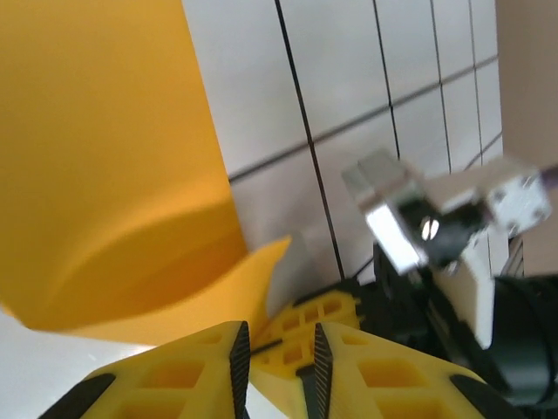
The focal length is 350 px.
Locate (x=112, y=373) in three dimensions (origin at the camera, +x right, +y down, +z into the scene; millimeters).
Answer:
(-31, 30, 64)

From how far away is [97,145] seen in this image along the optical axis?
0.125m

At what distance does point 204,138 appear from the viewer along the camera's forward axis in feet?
0.510

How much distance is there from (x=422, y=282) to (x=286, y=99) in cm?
11.8

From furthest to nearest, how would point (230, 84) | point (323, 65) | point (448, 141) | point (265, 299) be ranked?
point (448, 141)
point (323, 65)
point (265, 299)
point (230, 84)

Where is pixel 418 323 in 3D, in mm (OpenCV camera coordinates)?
(60, 47, 145)

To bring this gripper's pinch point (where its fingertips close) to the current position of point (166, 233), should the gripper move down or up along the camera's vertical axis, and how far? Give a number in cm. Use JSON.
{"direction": "up", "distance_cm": 2.5}

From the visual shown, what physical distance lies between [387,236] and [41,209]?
0.391 feet

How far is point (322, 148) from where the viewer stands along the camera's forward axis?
21.3 centimetres

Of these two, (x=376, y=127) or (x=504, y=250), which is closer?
(x=376, y=127)

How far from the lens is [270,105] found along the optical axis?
7.16 inches

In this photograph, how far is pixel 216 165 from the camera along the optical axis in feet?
0.528

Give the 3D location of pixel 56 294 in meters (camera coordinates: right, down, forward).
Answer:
(-0.077, 0.029, 0.119)

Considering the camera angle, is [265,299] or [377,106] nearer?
[265,299]

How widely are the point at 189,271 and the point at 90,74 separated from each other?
0.086m

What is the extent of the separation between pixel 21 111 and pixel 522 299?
21.0cm

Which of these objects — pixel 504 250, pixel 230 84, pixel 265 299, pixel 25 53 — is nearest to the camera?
pixel 25 53

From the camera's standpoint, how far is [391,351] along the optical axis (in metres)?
0.072

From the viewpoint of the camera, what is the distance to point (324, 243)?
219 mm

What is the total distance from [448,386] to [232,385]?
0.132ft

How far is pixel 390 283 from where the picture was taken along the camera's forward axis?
0.571 feet

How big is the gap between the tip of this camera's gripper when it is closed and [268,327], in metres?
0.096

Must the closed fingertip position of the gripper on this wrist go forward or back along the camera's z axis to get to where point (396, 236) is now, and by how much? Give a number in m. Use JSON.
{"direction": "forward", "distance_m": 0.029}

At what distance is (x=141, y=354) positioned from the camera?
7.1 cm

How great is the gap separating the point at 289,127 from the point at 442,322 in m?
0.123

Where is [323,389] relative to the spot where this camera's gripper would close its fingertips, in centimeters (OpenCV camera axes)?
(0.9, 0.8, -1.2)

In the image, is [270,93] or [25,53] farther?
[270,93]
